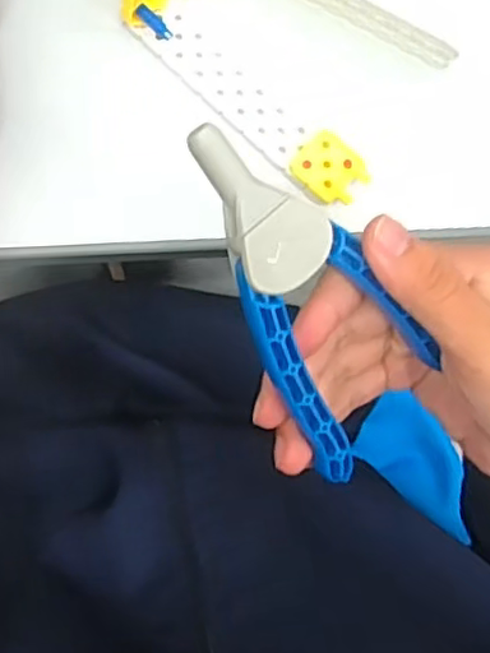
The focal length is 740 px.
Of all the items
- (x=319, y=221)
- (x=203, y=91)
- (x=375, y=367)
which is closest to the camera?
(x=319, y=221)

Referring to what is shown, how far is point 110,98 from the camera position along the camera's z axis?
0.33 meters

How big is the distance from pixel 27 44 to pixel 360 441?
0.31 meters

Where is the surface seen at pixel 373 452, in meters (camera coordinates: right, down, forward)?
(0.077, 0.078, 0.482)

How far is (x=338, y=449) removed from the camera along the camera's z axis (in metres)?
0.27

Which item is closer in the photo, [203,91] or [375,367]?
[375,367]

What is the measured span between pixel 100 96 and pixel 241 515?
19.8 cm

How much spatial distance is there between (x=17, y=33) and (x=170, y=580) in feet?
0.83

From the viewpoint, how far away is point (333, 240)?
25.0cm

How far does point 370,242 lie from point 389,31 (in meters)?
0.15

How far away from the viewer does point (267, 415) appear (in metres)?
0.27

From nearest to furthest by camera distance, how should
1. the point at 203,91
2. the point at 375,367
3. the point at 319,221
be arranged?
the point at 319,221, the point at 375,367, the point at 203,91

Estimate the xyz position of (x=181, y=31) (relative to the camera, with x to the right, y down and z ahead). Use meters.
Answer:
(-0.030, -0.134, 0.334)

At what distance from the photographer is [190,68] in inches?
13.11

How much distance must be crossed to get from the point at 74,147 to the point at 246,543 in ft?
0.62

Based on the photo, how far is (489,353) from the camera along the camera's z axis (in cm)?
25.2

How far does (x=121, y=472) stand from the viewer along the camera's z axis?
0.34 m

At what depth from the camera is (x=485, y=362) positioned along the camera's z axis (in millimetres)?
253

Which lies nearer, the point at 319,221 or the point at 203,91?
the point at 319,221

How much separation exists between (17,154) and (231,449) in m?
0.17

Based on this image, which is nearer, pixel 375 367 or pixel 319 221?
pixel 319 221

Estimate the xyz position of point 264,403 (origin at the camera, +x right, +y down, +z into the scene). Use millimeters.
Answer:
(6, 27, 269)

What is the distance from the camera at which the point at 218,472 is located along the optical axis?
0.34 metres
